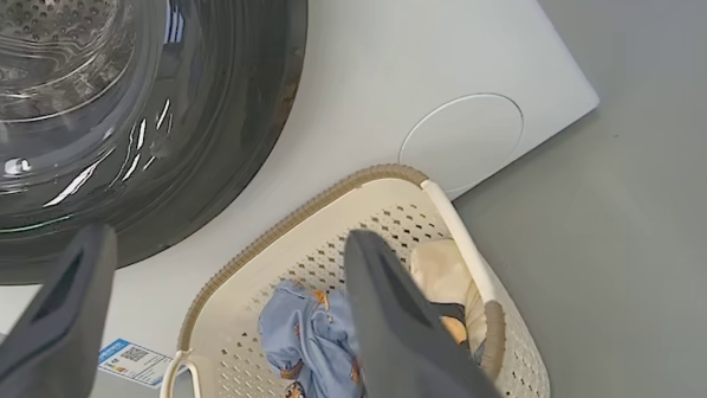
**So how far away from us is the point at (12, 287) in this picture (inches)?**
20.2in

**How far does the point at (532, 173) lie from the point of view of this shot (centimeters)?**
57.3cm

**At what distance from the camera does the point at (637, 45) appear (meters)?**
0.570m

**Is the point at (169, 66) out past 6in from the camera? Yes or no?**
yes

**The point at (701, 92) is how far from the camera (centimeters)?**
51.9cm

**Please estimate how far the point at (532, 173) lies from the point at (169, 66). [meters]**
0.342m

